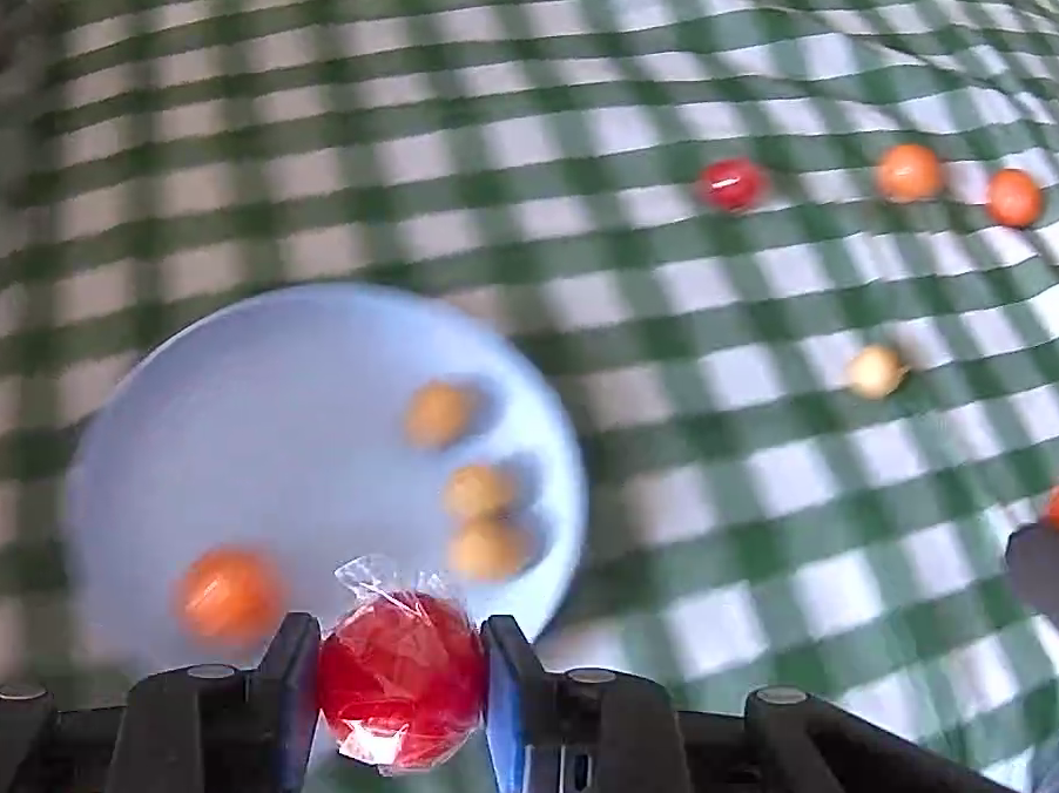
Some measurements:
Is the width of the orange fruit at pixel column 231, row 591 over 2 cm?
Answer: Yes
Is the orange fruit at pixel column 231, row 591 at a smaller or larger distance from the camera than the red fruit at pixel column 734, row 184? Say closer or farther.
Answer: Closer
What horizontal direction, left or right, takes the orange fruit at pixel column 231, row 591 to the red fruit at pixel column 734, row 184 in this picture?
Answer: Right
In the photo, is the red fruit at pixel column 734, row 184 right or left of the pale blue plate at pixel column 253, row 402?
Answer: Right
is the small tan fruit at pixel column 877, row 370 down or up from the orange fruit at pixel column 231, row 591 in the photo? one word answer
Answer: Up
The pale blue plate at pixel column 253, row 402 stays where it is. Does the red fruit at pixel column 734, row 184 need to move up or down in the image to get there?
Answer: Down
